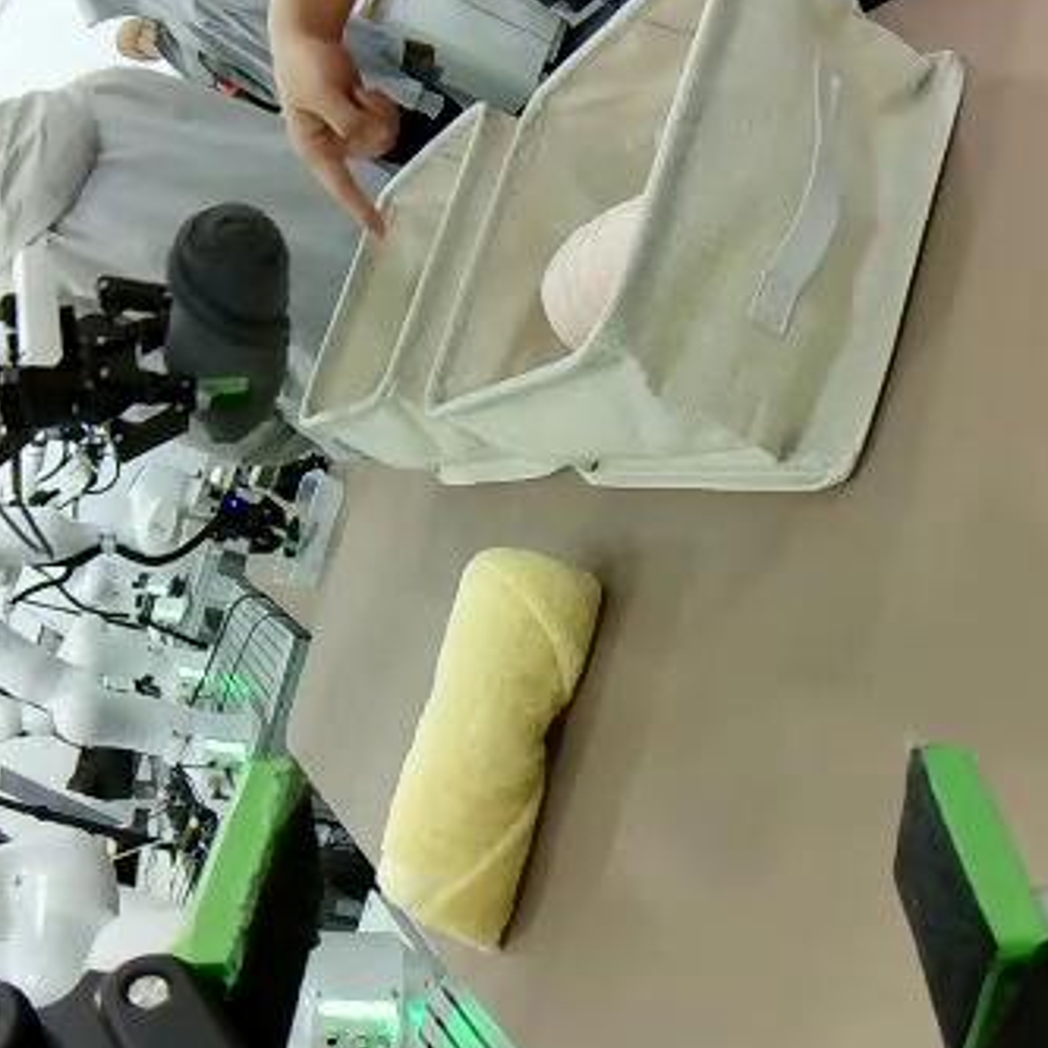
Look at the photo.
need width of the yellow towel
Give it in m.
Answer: 0.077
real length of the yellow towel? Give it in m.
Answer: 0.214
